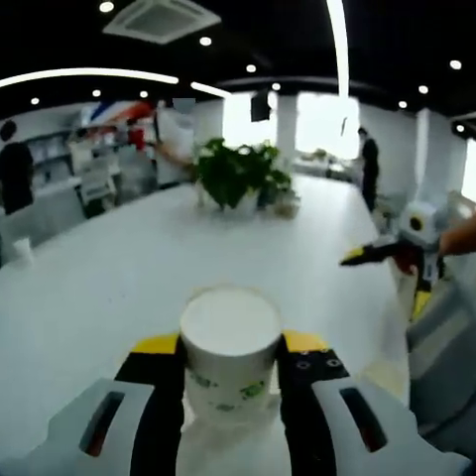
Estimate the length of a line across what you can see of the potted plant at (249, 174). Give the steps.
Actual size ≈ 34.1 cm
Opposite edges: (196, 174), (287, 174)
Size in the image = 287 − 196 = 91 px
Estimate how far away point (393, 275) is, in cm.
45.1
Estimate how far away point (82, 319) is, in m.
0.343
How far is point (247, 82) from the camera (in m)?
3.867
